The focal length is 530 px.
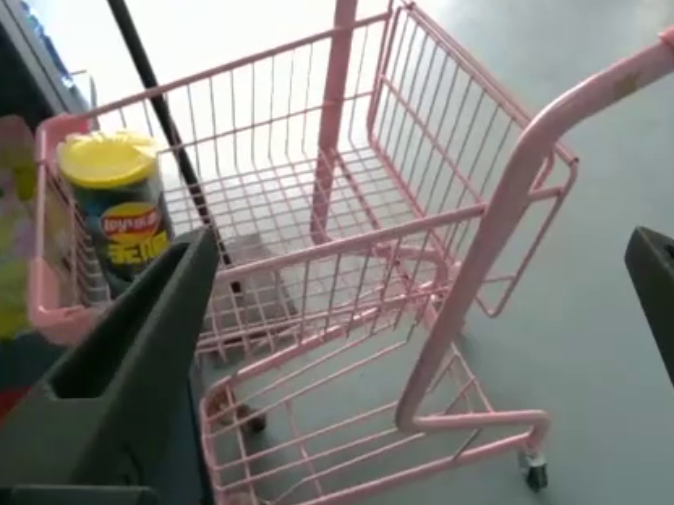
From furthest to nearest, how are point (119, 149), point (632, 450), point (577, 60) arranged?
point (577, 60)
point (632, 450)
point (119, 149)

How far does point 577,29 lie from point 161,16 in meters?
1.739

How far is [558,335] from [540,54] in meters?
1.291

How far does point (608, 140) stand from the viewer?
1.610m

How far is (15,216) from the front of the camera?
611mm

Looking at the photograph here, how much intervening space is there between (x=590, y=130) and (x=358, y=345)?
106.4 cm

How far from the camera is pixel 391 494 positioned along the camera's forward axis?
0.993 meters

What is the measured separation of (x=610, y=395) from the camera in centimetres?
107.6

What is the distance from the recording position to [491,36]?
212.2cm

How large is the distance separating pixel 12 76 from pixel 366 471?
32.95 inches

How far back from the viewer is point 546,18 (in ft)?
7.134

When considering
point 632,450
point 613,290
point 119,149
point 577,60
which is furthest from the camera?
point 577,60

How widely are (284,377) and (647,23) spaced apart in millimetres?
2055

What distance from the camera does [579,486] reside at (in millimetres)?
964

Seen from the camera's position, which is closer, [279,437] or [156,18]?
[279,437]

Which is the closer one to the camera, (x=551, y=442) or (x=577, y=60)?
(x=551, y=442)

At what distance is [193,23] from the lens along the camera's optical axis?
7.708 ft

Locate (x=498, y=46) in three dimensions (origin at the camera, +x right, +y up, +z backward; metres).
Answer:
(0.633, 0.807, -2.075)

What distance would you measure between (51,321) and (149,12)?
234.3 centimetres

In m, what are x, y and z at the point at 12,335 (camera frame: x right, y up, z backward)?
(-0.392, -0.102, -0.683)

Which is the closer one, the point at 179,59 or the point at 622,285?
the point at 622,285

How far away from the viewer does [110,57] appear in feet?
7.004

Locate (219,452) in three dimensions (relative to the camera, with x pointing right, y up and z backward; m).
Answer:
(-0.213, -0.368, -0.996)
